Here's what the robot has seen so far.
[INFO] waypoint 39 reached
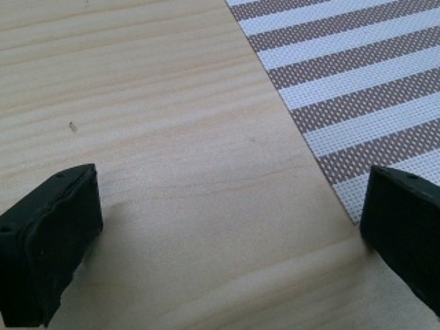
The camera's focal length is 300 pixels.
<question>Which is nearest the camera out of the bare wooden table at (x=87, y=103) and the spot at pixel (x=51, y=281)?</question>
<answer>the spot at pixel (x=51, y=281)</answer>
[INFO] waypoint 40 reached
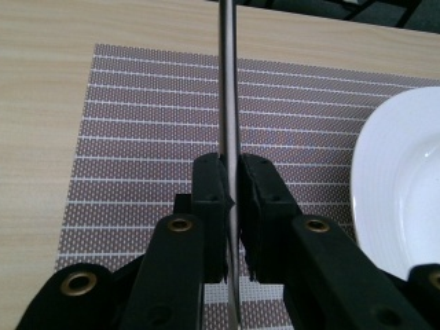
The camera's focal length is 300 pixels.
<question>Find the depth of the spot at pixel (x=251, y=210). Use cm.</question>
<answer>approx. 8.7 cm</answer>
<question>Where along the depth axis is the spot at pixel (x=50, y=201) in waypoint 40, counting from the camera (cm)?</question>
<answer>approx. 14.1 cm</answer>
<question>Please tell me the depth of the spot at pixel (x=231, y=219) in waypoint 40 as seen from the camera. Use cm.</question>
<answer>approx. 9.4 cm</answer>
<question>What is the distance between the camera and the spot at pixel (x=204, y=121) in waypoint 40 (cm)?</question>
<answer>approx. 18.5 cm</answer>
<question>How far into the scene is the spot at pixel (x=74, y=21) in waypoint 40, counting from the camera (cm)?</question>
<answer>approx. 20.2 cm</answer>
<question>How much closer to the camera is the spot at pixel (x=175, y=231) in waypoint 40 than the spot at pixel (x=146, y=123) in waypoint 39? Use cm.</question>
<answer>4.8 cm</answer>
